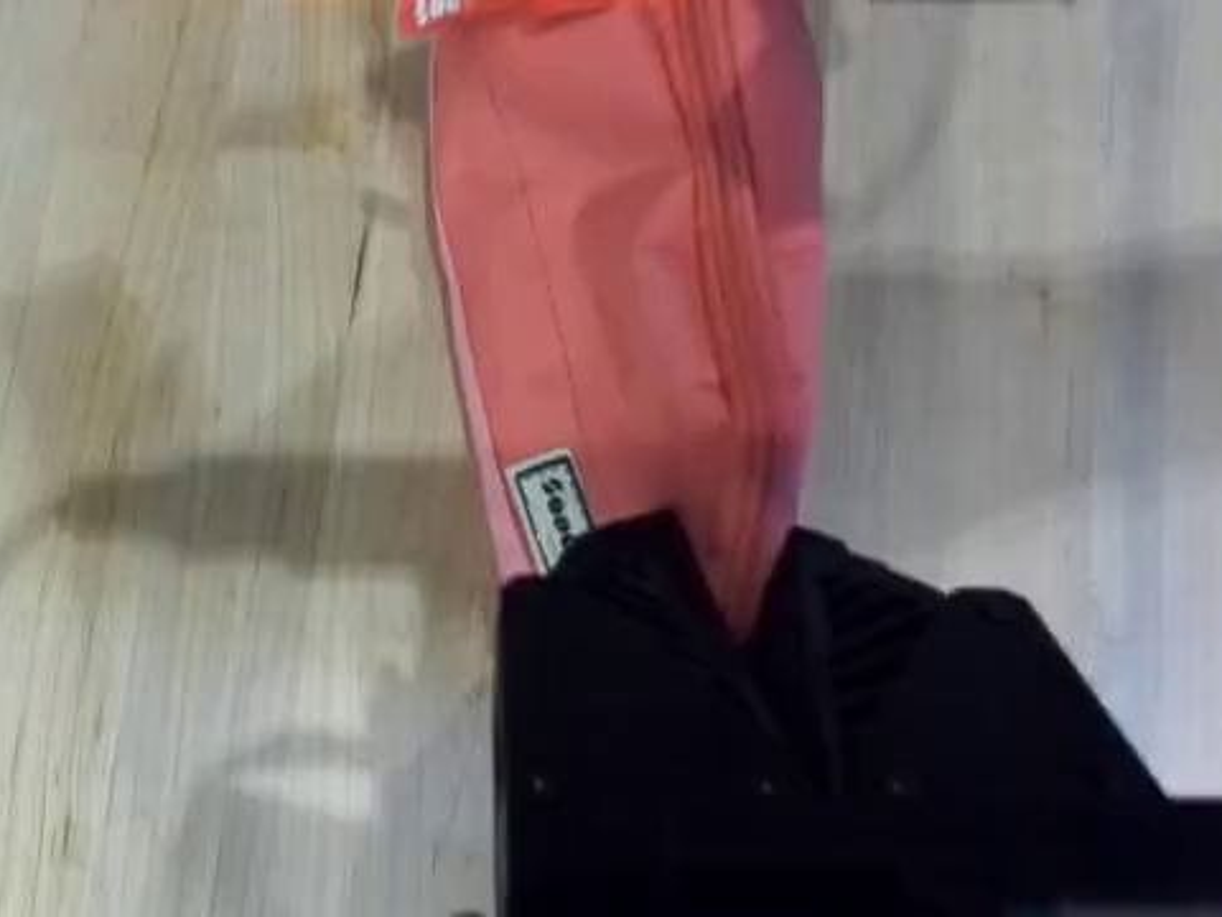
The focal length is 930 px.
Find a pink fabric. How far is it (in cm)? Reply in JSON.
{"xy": [627, 281], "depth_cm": 19.6}
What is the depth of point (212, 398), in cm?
26.5
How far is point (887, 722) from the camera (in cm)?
13.4
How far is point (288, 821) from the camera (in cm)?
25.2
